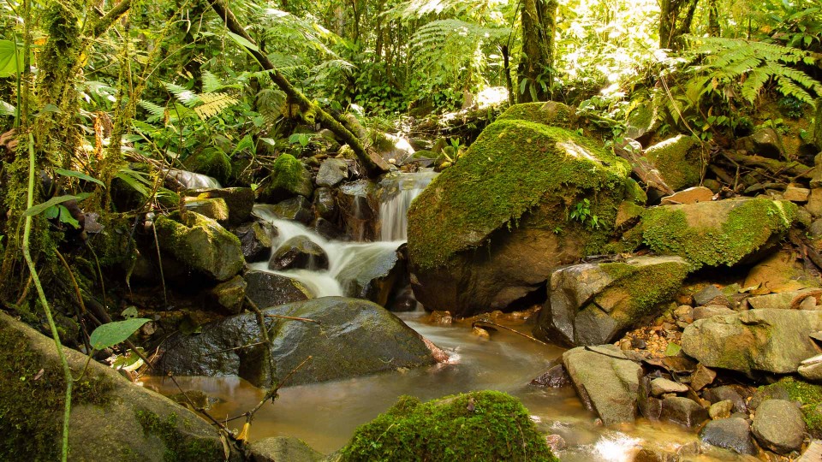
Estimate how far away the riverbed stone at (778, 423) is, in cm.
260.4
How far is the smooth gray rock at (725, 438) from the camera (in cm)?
270.0
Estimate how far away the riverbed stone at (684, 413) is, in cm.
297.7
